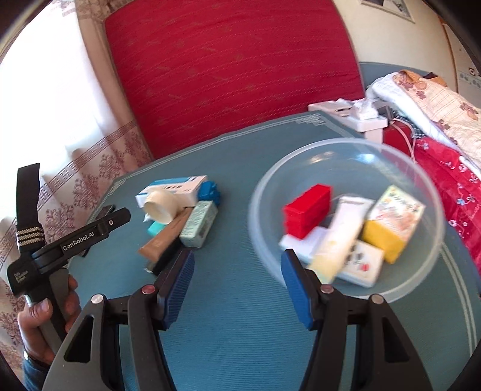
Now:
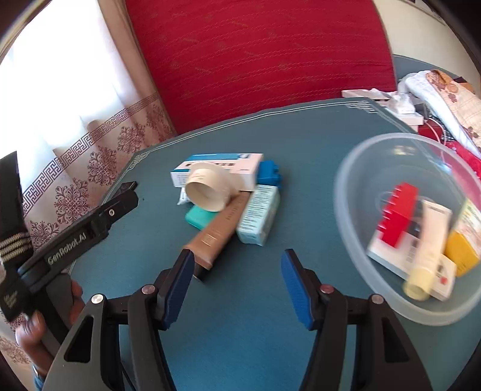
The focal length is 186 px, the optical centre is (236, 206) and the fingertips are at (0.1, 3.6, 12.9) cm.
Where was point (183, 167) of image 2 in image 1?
[145, 191]
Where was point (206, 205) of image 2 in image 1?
[160, 219]
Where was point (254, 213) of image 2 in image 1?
[192, 223]
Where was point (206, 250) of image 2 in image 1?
[155, 251]
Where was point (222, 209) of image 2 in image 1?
[171, 221]
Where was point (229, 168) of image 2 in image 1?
[176, 190]
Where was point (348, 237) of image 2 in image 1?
[255, 235]
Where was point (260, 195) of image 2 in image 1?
[199, 208]
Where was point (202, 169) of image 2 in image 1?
[155, 192]
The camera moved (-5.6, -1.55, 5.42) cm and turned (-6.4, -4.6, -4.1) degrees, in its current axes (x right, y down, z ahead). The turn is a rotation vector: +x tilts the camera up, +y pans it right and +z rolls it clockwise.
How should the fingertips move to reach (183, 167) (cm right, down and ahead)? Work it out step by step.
Match in image 1: (145, 191)
Lens distortion: too large to triangulate
Depth ~ 23.9 cm
Right of the camera ~ -7.1 cm
Down from the camera ~ -5.1 cm
From the fingertips = (right, down, depth) - fingertips = (-7.1, -5.1, 23.9) - (0.1, 3.6, 12.9) = (-7.2, -8.7, 11.0) cm
Would closing now pinch that exact spot? no
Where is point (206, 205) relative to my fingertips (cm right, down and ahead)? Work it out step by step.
Match in image 1: (160, 219)
Lens distortion: too large to triangulate
Depth ~ 20.8 cm
Right of the camera = (x - centre x) * depth / focal length = (206 - 236) * 20.8 / 186 = -3.4 cm
Down from the camera = (y - centre y) * depth / focal length = (205 - 206) * 20.8 / 186 = -0.1 cm
From the fingertips = (right, down, depth) - fingertips = (-3.4, -0.1, 20.8) - (0.1, 3.6, 12.9) = (-3.5, -3.7, 7.9) cm
Would closing now pinch that exact spot? no
